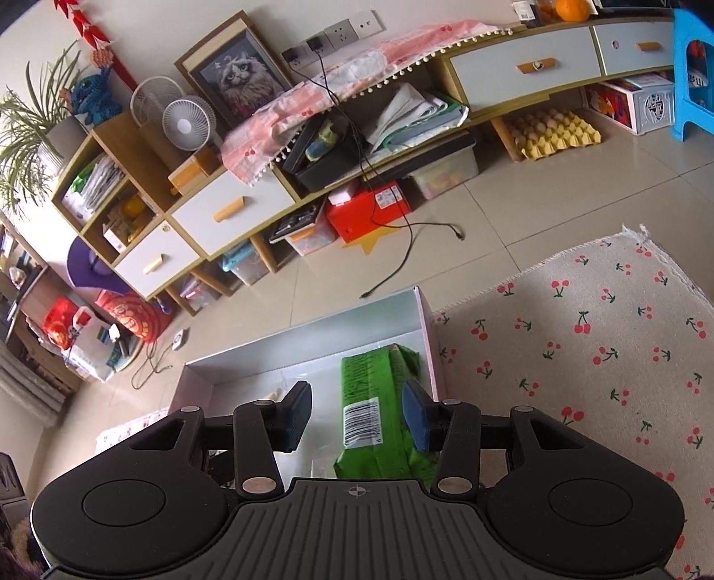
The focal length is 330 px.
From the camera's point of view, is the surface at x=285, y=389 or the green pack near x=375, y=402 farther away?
The surface at x=285, y=389.
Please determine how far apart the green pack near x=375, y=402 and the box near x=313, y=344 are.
109 mm.
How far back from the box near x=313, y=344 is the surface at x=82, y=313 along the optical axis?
997 mm.
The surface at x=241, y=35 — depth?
715 mm.
